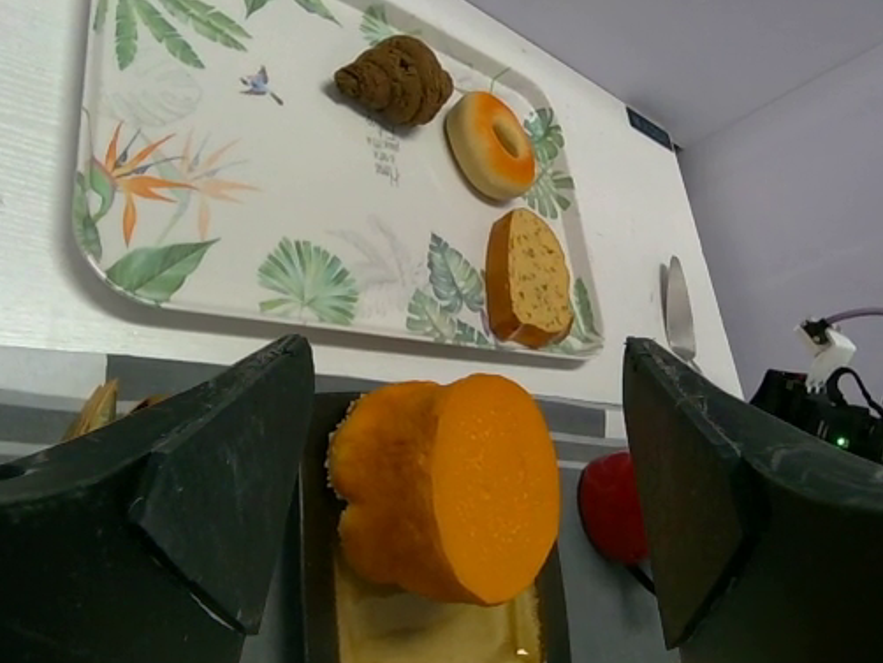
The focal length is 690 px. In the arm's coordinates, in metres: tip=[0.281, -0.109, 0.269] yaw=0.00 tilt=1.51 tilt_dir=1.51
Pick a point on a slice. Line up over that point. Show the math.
Slice: at (528, 271)
Spot straight below the gripper: (66, 542)
Error right in the image ≈ 0.264 m
Error up in the image ≈ 0.254 m
Image right, in the arm's axes = (cos(yaw), sin(yaw)) = (cos(0.00), sin(0.00)) = (1.000, 0.000)
Image up, in the arm's axes = (-sin(yaw), cos(yaw)) = (0.000, 1.000)
Move = error right × image right + error up × image up = 0.264 × (1.000, 0.000) + 0.254 × (0.000, 1.000) = (0.264, 0.254) m
New position = tip + move = (0.281, -0.109) + (0.264, 0.254) = (0.545, 0.145) m
Length of the move = √(0.264² + 0.254²) = 0.366 m
Lined up to begin with (within 0.02 m)? 0.366 ≥ 0.02, so no
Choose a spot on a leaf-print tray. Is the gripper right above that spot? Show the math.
Leaf-print tray: at (240, 192)
Spot straight below the gripper: (66, 542)
Error right in the image ≈ 0.029 m
Error up in the image ≈ 0.213 m
Image right, in the arm's axes = (cos(yaw), sin(yaw)) = (cos(0.00), sin(0.00)) = (1.000, 0.000)
Image up, in the arm's axes = (-sin(yaw), cos(yaw)) = (0.000, 1.000)
Move = error right × image right + error up × image up = 0.029 × (1.000, 0.000) + 0.213 × (0.000, 1.000) = (0.029, 0.213) m
New position = tip + move = (0.281, -0.109) + (0.029, 0.213) = (0.310, 0.104) m
Length of the move = √(0.029² + 0.213²) = 0.215 m
Lined up (within 0.02 m)? 0.215 ≥ 0.02, so no
